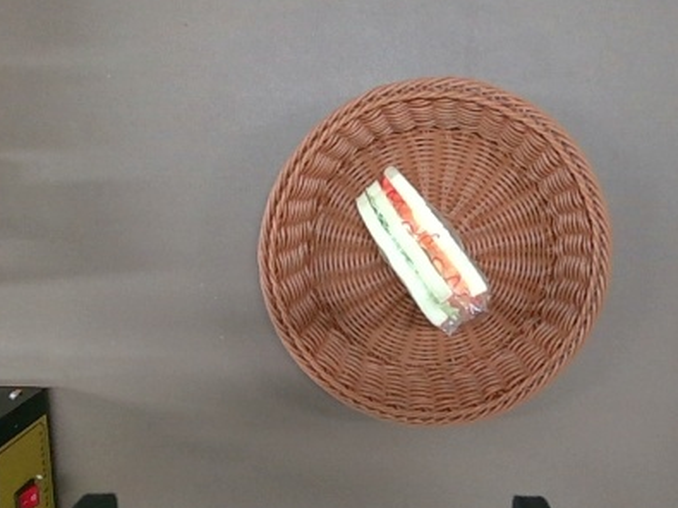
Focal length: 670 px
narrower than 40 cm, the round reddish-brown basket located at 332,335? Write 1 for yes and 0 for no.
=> 1
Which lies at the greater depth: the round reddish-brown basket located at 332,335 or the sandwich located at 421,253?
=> The round reddish-brown basket, by depth.
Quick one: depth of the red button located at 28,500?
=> About 59.3 cm.
